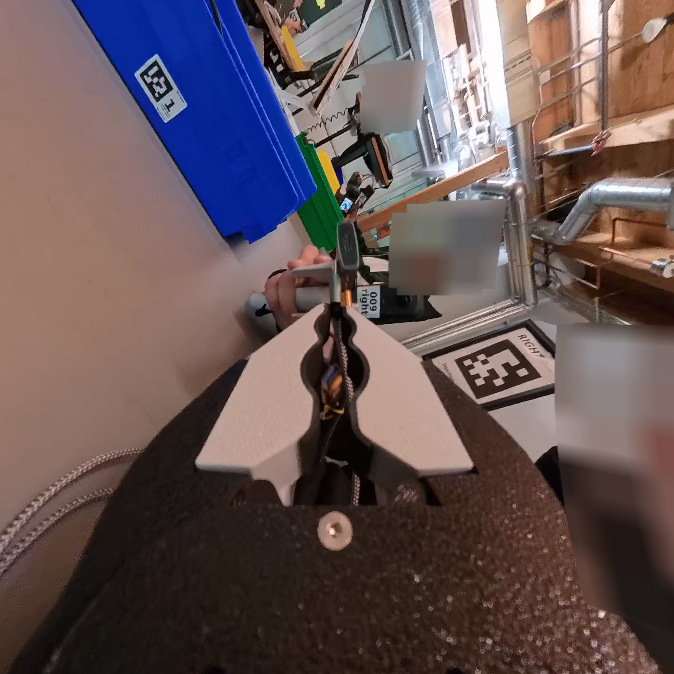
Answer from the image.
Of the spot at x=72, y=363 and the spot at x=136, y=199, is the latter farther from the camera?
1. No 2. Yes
2.
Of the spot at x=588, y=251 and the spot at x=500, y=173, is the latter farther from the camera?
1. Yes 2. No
1.
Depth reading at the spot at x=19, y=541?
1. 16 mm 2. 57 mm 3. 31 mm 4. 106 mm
4.
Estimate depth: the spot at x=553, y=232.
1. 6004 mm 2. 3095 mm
2.
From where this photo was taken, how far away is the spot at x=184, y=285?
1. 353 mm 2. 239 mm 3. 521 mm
2.
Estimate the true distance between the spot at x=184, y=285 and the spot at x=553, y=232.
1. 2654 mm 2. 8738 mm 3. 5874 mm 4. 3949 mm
4.
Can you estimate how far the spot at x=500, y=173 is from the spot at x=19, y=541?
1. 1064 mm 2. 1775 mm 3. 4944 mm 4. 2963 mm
3.
